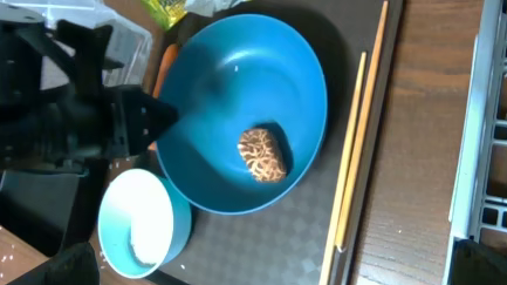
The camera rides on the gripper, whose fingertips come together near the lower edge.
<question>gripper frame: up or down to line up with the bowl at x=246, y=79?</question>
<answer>The gripper should go down.</answer>
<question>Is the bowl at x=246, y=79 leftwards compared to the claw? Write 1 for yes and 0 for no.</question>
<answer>1</answer>
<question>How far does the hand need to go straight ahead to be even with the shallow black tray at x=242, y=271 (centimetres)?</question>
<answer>It's 23.5 cm.</answer>
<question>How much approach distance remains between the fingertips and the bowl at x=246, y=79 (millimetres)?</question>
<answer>348 mm more.</answer>
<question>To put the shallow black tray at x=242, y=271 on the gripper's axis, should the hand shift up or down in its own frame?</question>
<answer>Go down.</answer>
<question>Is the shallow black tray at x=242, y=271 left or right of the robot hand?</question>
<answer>It's left for the shallow black tray at x=242, y=271.</answer>
